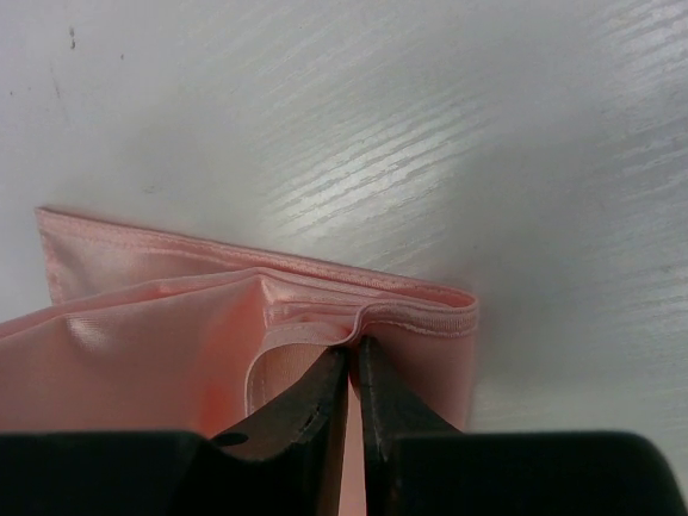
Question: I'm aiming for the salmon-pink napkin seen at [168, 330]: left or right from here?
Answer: left

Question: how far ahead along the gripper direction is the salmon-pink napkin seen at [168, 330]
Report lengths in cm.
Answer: 1.9

